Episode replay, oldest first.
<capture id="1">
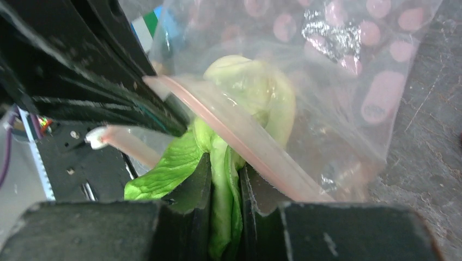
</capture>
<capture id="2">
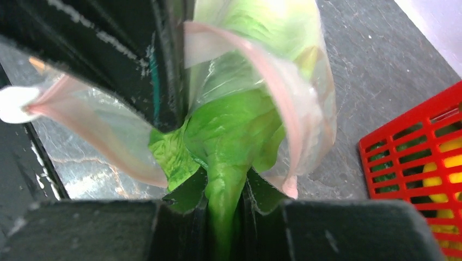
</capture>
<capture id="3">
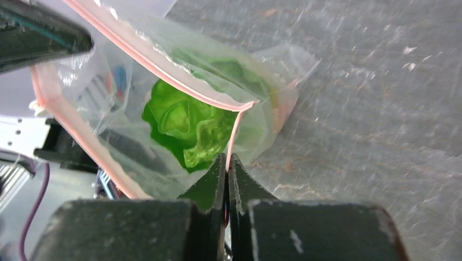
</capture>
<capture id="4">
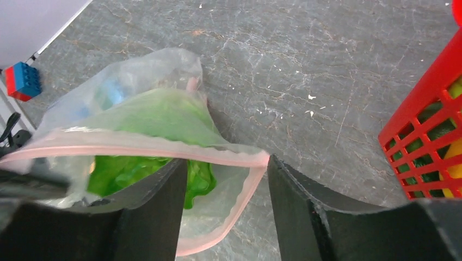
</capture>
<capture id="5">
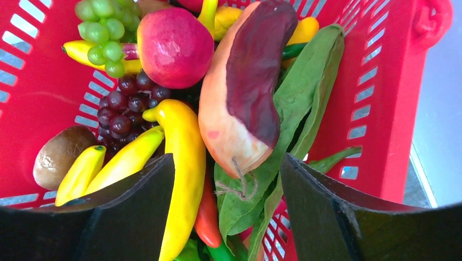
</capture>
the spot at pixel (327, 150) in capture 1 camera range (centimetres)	29.3
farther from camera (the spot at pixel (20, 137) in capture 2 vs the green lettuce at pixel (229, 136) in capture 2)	spot at pixel (20, 137) in capture 2
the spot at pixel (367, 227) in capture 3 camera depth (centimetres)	3.1
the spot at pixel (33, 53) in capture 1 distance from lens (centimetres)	9.6
